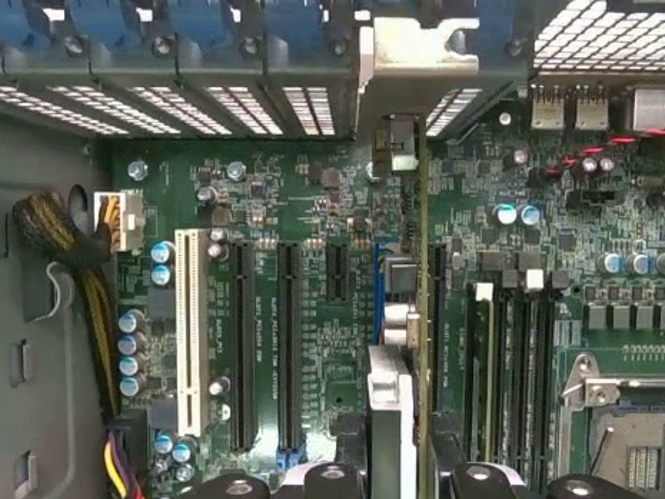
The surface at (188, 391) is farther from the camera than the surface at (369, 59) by 11.4cm.
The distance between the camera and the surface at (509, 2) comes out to 11.4cm.
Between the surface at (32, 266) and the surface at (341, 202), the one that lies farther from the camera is the surface at (341, 202).
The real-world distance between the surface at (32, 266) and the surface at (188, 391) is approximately 7.9cm.
